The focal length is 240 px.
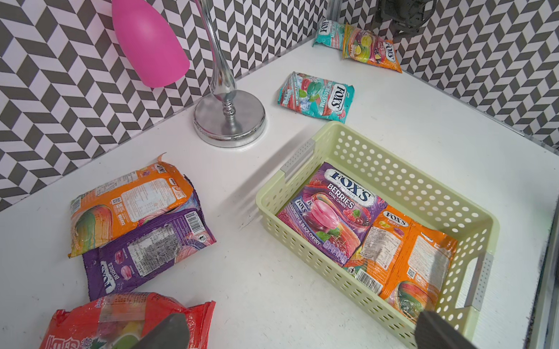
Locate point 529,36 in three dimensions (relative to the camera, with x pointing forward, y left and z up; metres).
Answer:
(0.508, -0.543, 0.284)

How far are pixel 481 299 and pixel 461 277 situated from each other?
52 millimetres

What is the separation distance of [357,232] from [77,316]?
363 mm

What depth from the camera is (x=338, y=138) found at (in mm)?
427

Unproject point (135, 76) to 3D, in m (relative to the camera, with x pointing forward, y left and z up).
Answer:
(0.444, 0.255, 0.162)

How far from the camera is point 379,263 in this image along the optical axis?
344 mm

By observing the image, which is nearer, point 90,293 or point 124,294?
point 124,294

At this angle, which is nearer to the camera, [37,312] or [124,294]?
[124,294]

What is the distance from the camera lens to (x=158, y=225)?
361 millimetres

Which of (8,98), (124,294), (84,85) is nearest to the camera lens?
(124,294)

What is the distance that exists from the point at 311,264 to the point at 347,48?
22.01 inches

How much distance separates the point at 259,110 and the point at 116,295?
373mm

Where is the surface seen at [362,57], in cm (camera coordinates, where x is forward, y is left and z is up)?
(65.0, -22.7, 29.5)

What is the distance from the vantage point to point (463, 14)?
0.563 m

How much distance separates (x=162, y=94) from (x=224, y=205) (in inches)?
10.31

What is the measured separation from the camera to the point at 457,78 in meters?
0.636

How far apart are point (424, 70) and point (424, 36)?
82 mm

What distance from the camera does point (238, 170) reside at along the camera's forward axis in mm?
455

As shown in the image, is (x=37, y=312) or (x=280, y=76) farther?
(x=280, y=76)

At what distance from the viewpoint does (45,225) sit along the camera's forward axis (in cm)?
39.0

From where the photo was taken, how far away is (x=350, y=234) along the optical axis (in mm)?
369

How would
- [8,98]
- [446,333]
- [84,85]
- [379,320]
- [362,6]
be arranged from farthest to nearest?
[362,6]
[84,85]
[8,98]
[379,320]
[446,333]

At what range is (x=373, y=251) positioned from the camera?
35.4 cm
